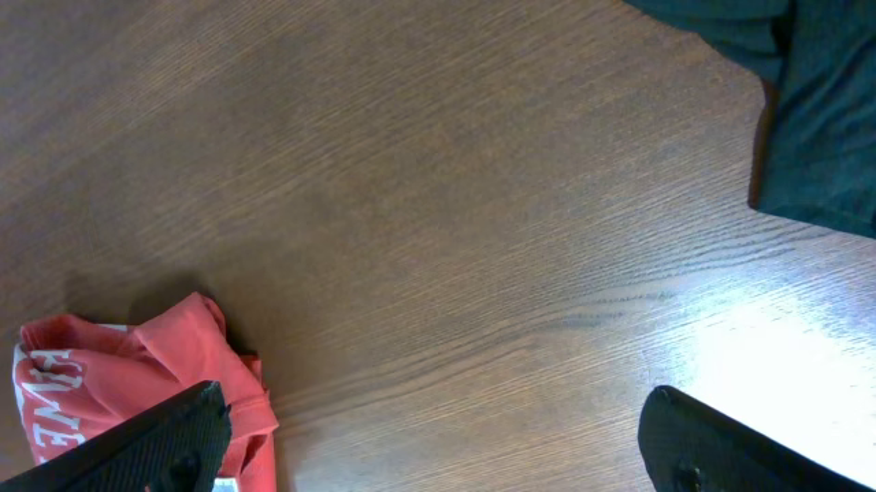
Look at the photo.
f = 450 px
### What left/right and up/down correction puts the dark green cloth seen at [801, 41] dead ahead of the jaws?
Right by 20.1 centimeters and up by 7.2 centimeters

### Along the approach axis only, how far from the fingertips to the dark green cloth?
Roughly 19.6 centimeters

